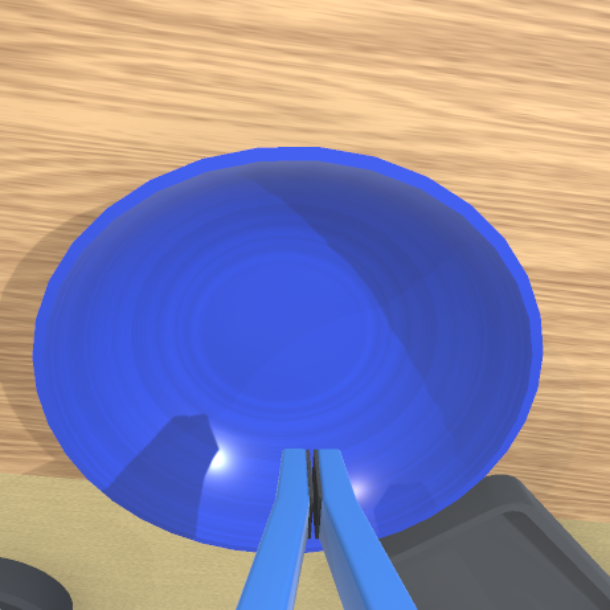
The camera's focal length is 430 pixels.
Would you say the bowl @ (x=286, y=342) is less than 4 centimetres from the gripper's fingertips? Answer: no
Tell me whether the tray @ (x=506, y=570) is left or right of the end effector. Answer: right
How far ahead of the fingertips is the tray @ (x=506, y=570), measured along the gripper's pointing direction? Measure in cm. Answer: 6.4 centimetres
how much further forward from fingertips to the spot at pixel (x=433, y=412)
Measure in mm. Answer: 43 millimetres
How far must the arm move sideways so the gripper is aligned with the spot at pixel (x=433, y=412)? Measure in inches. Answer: right 2.0 inches
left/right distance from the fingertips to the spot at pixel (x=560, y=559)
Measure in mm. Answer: right 152 millimetres
